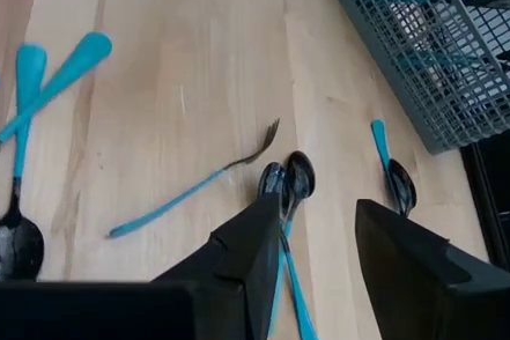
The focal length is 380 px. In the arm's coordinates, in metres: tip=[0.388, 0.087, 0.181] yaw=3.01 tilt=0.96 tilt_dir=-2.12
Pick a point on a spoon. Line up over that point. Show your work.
Spoon: at (7, 252)
Where the gripper would land: (161, 282)
Gap right in the picture ≈ -0.090 m
Gap up in the picture ≈ 0.006 m
Picture right, in the arm's axes = (cos(yaw), sin(yaw)) = (cos(3.01), sin(3.01)) = (-0.991, 0.131)
Picture up, in the arm's axes = (-sin(yaw), cos(yaw)) = (-0.131, -0.991)
Move = gap right × picture right + gap up × picture up = -0.090 × (-0.991, 0.131) + 0.006 × (-0.131, -0.991) = (0.088, -0.018) m
Goal = tip + move = (0.388, 0.087) + (0.088, -0.018) = (0.476, 0.069) m
Distance to move = √(0.088² + (-0.018)²) = 0.090 m
Lined up to begin with (within 0.02 m)? 0.090 ≥ 0.02, so no
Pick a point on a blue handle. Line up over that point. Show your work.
Blue handle: at (30, 56)
Where the gripper would land: (161, 282)
Gap right in the picture ≈ -0.115 m
Gap up in the picture ≈ 0.138 m
Picture right, in the arm's axes = (cos(yaw), sin(yaw)) = (cos(3.01), sin(3.01)) = (-0.991, 0.131)
Picture up, in the arm's axes = (-sin(yaw), cos(yaw)) = (-0.131, -0.991)
Move = gap right × picture right + gap up × picture up = -0.115 × (-0.991, 0.131) + 0.138 × (-0.131, -0.991) = (0.096, -0.152) m
Goal = tip + move = (0.388, 0.087) + (0.096, -0.152) = (0.484, -0.065) m
Distance to move = √(0.096² + (-0.152)²) = 0.180 m
Lined up to begin with (within 0.02 m)? 0.180 ≥ 0.02, so no
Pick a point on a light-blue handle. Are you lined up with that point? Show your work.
Light-blue handle: at (91, 51)
Where the gripper would land: (161, 282)
Gap right in the picture ≈ -0.081 m
Gap up in the picture ≈ 0.159 m
Picture right, in the arm's axes = (cos(yaw), sin(yaw)) = (cos(3.01), sin(3.01)) = (-0.991, 0.131)
Picture up, in the arm's axes = (-sin(yaw), cos(yaw)) = (-0.131, -0.991)
Move = gap right × picture right + gap up × picture up = -0.081 × (-0.991, 0.131) + 0.159 × (-0.131, -0.991) = (0.059, -0.168) m
Goal = tip + move = (0.388, 0.087) + (0.059, -0.168) = (0.447, -0.081) m
Distance to move = √(0.059² + (-0.168)²) = 0.178 m
Lined up (within 0.02 m)? 0.178 ≥ 0.02, so no
